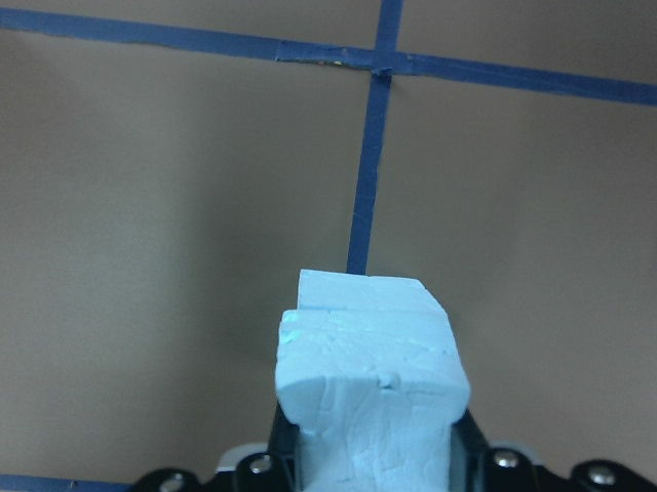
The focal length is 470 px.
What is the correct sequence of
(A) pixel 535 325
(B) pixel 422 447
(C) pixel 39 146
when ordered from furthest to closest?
(A) pixel 535 325 > (C) pixel 39 146 > (B) pixel 422 447

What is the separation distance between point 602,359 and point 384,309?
144 mm

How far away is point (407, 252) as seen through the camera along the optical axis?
23.9 centimetres

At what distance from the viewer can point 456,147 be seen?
9.04 inches

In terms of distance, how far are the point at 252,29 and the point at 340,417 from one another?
17.5 centimetres

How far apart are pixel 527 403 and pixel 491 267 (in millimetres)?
79

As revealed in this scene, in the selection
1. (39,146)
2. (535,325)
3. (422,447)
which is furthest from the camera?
(535,325)

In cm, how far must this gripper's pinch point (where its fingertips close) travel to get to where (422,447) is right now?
2.8

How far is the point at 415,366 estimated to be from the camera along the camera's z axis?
14.3cm

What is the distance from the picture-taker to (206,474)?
0.105 meters

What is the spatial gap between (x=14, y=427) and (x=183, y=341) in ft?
0.341

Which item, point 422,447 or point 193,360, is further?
point 193,360

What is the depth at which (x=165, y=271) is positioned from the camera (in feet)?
0.780

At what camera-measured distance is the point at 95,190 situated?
0.230 metres

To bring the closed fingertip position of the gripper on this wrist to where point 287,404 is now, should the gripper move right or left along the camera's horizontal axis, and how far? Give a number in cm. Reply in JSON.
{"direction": "left", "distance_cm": 2.5}

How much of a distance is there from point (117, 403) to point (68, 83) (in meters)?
0.162

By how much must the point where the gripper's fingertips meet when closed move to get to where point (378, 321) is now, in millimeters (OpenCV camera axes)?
(5, -31, 12)

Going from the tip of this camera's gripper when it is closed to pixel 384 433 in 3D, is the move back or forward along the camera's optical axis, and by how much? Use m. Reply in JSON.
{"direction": "back", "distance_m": 0.024}

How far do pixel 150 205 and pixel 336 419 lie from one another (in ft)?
0.488

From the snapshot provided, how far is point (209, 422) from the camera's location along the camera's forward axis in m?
0.253

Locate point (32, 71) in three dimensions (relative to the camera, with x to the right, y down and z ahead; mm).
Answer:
(-140, -81, 219)

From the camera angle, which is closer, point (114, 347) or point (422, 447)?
point (422, 447)

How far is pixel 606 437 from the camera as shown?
0.260 metres

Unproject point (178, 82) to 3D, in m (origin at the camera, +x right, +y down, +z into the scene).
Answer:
(-0.072, -0.076, 0.222)

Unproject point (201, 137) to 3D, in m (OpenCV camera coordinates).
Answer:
(-0.063, -0.051, 0.226)

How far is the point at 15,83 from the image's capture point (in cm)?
22.0

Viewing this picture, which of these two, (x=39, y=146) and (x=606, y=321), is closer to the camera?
(x=39, y=146)
